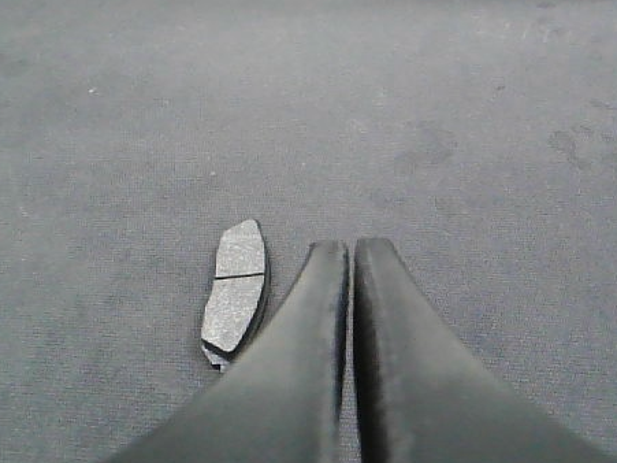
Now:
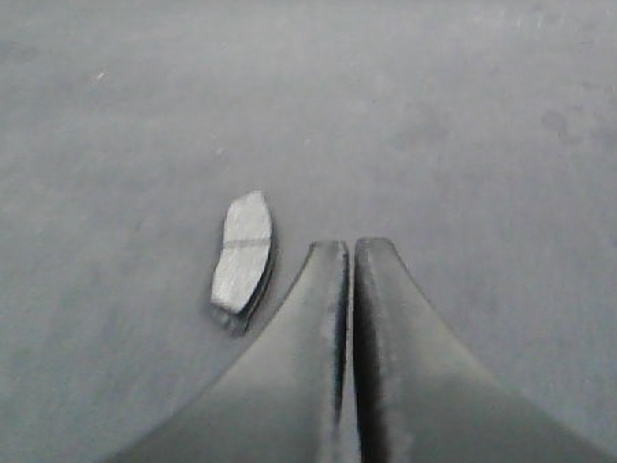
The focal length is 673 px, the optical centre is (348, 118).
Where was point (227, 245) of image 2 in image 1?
[219, 279]
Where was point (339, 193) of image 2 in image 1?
[337, 221]
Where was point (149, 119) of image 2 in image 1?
[141, 139]
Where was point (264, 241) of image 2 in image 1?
[258, 275]
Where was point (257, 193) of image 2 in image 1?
[251, 223]
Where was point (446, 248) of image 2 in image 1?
[449, 282]
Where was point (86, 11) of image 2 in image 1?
[79, 22]
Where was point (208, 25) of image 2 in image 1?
[204, 37]
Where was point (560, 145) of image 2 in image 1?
[568, 170]
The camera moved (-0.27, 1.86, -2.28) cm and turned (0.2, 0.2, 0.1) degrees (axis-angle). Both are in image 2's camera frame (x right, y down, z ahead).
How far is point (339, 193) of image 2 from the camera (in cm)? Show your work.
Same point in image 1: (337, 221)
Lens distortion: small
With the camera's turn undone = (337, 221) rotated by (-0.2, -0.2, -0.1) degrees = (335, 223)
Parallax in y = 223 - 193 = 30 px
Pixels from centre = 223 - 118 = 105 px
Depth = (focal length · move down - pixels from centre · move ahead) / parallax = (673 · 1.86 - 105 · (-2.28)) / 30 = (1251.78 - (-239.4)) / 30 = 1491.18 / 30 = 49.7 cm
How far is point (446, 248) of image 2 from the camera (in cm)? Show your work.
Same point in image 1: (449, 282)
Lens distortion: small
With the camera's turn undone = (449, 282) rotated by (-0.2, -0.2, -0.1) degrees = (447, 284)
Parallax in y = 284 - 248 = 36 px
Pixels from centre = 284 - 118 = 166 px
Depth = (focal length · move down - pixels from centre · move ahead) / parallax = (673 · 1.86 - 166 · (-2.28)) / 36 = (1251.78 - (-378.48)) / 36 = 1630.26 / 36 = 45.3 cm
